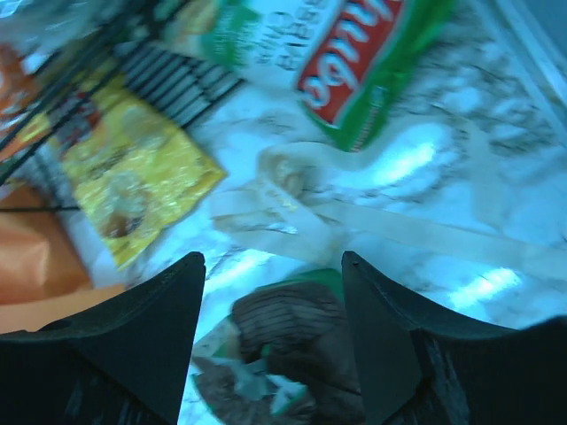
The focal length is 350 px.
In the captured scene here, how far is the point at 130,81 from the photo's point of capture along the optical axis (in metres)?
0.406

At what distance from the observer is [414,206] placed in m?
0.326

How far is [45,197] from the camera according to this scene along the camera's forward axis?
46.6cm

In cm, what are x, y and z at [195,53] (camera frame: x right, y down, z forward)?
(-7.8, -13.9, 29.9)

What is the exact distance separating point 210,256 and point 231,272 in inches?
1.25

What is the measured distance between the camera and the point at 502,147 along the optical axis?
11.79 inches

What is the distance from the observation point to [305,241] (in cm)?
34.0

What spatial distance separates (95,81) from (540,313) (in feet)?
1.480

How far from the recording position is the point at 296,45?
261mm

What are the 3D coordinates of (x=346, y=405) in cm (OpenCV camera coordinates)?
(4.1, 12.9, 23.3)

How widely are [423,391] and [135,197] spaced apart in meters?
0.387

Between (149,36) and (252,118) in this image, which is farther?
(252,118)

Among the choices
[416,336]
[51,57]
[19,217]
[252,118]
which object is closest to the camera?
[416,336]

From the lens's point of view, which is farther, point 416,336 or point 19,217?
point 19,217

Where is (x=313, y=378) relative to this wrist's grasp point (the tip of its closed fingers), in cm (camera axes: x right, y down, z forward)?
(2.4, 8.6, 7.4)

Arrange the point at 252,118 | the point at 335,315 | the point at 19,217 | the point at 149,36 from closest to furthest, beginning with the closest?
the point at 335,315
the point at 149,36
the point at 252,118
the point at 19,217

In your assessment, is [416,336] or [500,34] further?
[500,34]

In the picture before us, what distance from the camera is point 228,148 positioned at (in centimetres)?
38.3

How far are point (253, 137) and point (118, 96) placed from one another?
14.2cm

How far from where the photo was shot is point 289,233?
36.7 centimetres

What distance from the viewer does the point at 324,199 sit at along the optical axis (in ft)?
1.152

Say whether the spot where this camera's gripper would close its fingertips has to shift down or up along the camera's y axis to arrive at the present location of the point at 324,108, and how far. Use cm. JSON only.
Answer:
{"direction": "up", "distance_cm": 10.6}

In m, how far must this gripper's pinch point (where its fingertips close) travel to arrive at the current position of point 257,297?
0.129

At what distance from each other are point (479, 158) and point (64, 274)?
18.93 inches

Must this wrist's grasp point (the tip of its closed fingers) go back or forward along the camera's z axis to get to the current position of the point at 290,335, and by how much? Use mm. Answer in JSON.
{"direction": "forward", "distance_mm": 93}

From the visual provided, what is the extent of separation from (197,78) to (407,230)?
274 mm

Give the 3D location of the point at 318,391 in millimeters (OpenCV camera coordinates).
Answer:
(21, 115, 224)
